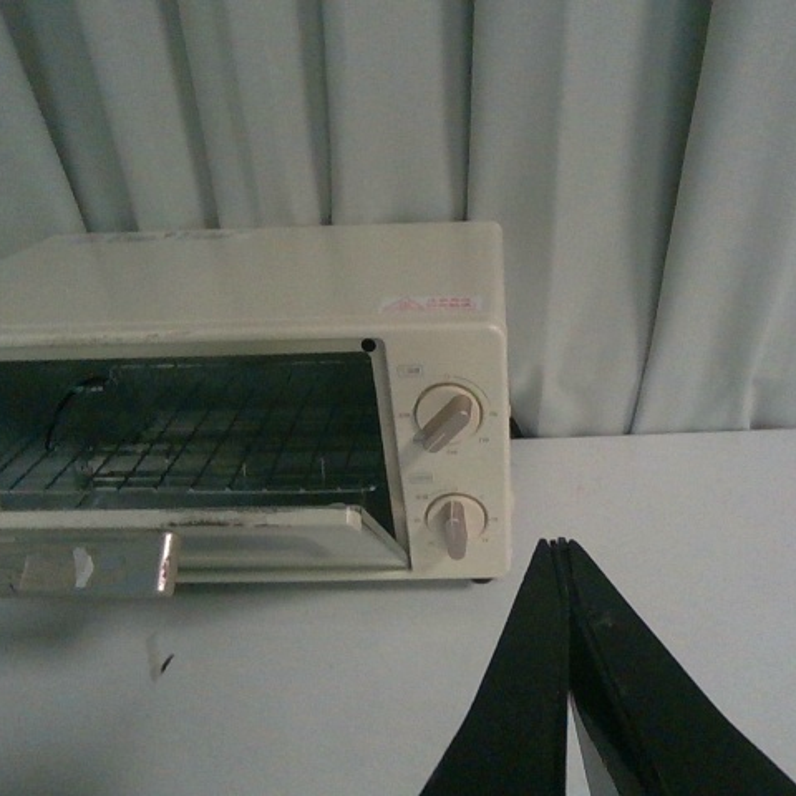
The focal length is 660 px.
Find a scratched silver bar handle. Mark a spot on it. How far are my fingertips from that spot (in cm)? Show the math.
Where the fingertips would meet: at (530, 554), depth ≈ 10.0 cm
Scratched silver bar handle: at (48, 563), depth ≈ 29.5 cm
Ahead = object depth - fingertip depth = 29.5 - 10.0 = 19.5 cm
Right of the fingertips ≈ -20.2 cm
Down from the fingertips ≈ 4.8 cm
Distance = √(ahead² + right² + down²) = √(19.5² + (-20.2)² + 4.8²) = 28.5 cm
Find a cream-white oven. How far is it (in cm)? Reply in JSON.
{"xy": [184, 355], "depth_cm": 34.7}
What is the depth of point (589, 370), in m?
0.563
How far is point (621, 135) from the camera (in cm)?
45.7
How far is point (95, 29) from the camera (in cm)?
42.2
